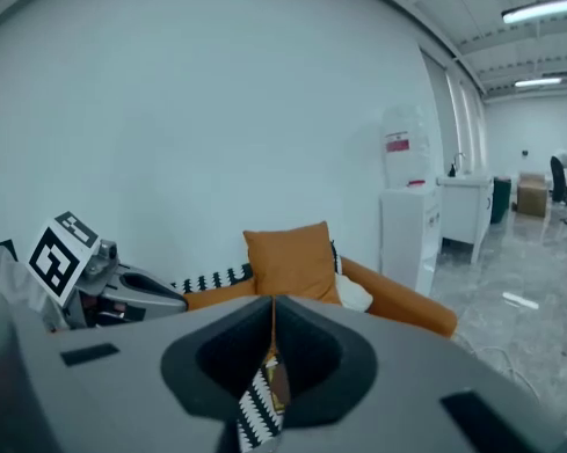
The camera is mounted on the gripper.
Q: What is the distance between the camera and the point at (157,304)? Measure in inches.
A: 6.6 in.
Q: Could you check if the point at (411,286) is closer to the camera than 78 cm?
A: no
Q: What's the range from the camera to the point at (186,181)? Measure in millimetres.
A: I'd estimate 647 mm.
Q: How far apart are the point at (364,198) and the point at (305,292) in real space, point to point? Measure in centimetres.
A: Approximately 70.4 cm.
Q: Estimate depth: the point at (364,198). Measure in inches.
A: Maybe 41.2 in.
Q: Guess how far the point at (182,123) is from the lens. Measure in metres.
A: About 0.587 m from the camera.
